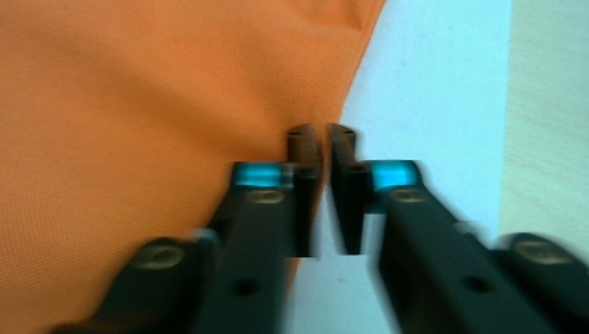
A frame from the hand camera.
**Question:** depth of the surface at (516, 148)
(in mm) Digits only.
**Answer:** 183

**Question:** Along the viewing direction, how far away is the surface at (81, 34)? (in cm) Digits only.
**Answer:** 14.0

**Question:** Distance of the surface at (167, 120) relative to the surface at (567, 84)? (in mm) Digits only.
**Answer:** 264

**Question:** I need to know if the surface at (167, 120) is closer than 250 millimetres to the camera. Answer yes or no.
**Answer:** yes

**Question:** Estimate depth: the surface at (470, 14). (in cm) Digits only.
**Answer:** 20.2

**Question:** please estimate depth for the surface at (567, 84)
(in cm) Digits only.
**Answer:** 21.2

